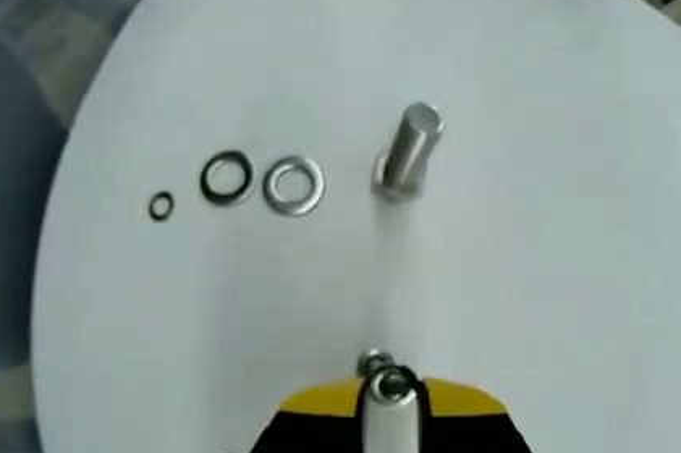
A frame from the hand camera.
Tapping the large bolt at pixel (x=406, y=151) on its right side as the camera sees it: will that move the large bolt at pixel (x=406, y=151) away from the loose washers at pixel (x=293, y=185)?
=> no
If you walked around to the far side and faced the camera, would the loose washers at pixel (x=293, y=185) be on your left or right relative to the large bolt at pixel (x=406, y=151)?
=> right
